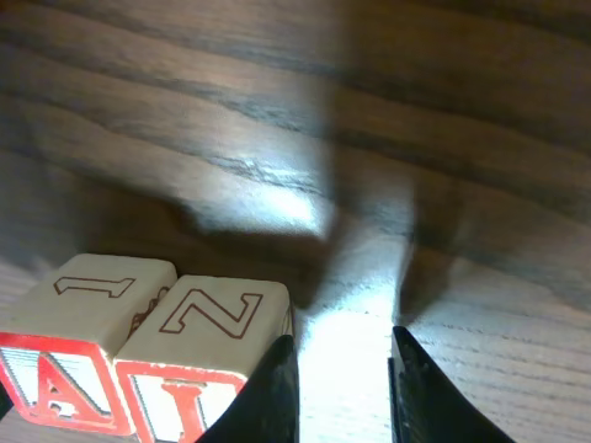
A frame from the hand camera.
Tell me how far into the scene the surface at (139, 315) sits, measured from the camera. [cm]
9.3 centimeters.
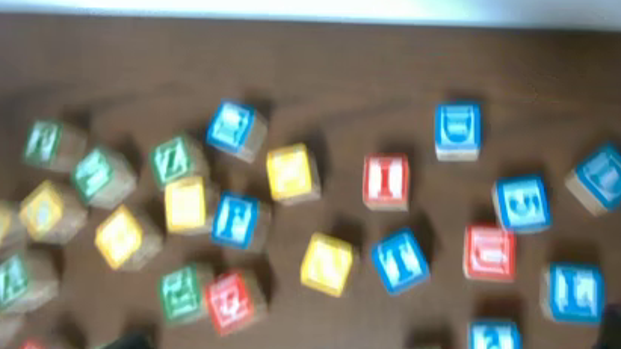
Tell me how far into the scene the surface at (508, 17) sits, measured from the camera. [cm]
35.5 centimeters.
